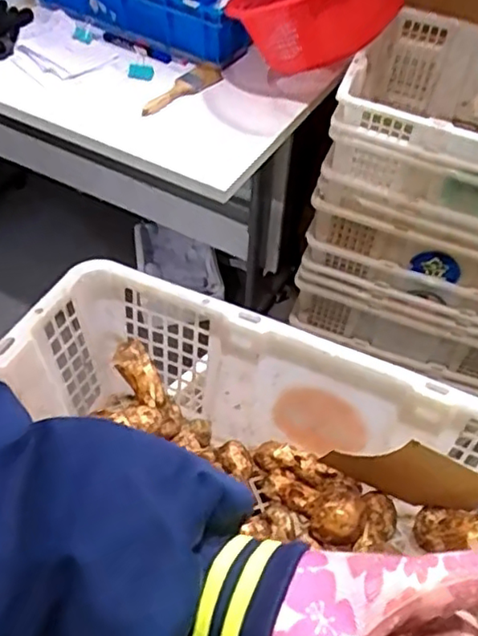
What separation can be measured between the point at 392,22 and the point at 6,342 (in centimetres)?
95.8

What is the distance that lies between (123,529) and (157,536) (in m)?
0.013

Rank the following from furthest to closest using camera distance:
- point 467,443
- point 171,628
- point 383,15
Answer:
point 383,15, point 467,443, point 171,628

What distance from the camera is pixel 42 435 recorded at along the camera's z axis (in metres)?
0.267

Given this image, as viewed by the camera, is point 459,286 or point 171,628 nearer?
point 171,628

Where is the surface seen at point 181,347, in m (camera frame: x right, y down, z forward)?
(-0.052, 0.028, 0.570)

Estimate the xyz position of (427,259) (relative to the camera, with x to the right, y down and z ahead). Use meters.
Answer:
(0.327, -0.101, 1.063)

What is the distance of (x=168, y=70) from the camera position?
1.194 meters

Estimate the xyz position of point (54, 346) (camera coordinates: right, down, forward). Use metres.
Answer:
(-0.160, 0.025, 0.543)

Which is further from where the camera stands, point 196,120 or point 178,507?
point 196,120

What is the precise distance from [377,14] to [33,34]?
2.313 feet

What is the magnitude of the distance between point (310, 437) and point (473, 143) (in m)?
0.549

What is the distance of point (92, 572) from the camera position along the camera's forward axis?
0.225 metres

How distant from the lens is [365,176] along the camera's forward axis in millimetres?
1018

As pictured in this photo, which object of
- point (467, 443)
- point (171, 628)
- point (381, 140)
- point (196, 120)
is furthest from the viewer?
point (196, 120)

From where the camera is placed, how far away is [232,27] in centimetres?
114.5

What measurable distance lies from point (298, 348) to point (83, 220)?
1532 millimetres

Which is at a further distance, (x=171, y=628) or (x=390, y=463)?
(x=390, y=463)

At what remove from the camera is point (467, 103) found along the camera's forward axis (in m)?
1.171

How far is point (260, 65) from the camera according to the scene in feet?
3.983

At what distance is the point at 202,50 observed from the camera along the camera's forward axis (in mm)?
1192

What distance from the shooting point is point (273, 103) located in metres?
1.158

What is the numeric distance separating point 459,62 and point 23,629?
1.185 meters
